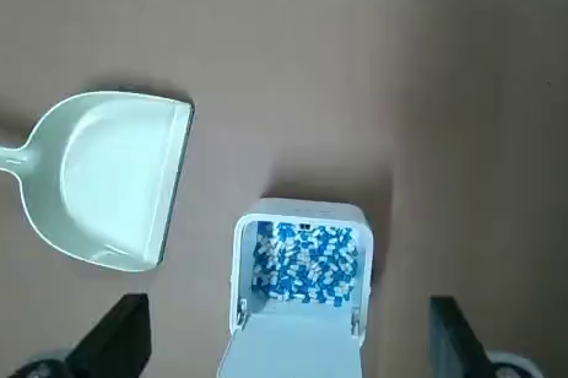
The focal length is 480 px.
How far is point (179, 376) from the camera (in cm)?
65.3
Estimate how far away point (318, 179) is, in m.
0.623
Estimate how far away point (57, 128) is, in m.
0.608
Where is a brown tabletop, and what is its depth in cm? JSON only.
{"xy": [279, 7], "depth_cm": 60.4}
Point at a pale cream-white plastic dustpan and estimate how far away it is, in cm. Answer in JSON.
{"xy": [108, 181], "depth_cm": 62.9}
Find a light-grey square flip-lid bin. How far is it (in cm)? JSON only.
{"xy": [304, 279], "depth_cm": 62.6}
